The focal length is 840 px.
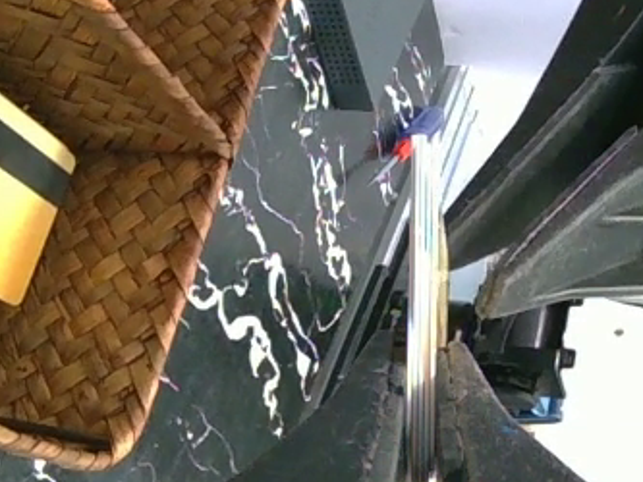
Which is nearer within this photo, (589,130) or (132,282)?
(589,130)

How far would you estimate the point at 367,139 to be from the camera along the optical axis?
0.601 m

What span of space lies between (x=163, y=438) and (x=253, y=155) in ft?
0.502

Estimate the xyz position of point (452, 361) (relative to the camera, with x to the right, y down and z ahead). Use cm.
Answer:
(2.0, 1.8, 12.4)

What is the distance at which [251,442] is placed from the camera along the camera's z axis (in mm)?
477

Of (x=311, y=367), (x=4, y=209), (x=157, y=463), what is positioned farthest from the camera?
(x=311, y=367)

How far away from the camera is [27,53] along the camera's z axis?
255 millimetres

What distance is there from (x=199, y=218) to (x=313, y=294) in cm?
26.9

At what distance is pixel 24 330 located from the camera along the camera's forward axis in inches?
11.09

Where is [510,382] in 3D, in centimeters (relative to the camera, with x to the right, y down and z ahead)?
(14.1, 10.5, 60.4)

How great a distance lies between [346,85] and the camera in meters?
0.529

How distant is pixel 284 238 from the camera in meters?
0.494

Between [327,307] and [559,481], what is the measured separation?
481 mm

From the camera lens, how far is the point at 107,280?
0.911 feet

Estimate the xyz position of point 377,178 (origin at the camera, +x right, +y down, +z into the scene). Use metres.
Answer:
(0.044, -0.046, 0.622)

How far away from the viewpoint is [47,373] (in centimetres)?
27.0

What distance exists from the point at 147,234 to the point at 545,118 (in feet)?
0.438

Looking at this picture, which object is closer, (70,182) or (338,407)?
(338,407)

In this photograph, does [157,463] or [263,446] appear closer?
[157,463]

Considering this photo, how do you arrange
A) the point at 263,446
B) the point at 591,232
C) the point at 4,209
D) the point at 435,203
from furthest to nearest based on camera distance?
the point at 263,446 → the point at 4,209 → the point at 591,232 → the point at 435,203

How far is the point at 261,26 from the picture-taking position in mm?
303

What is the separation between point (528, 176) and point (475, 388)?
119 mm

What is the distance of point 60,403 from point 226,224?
185 mm
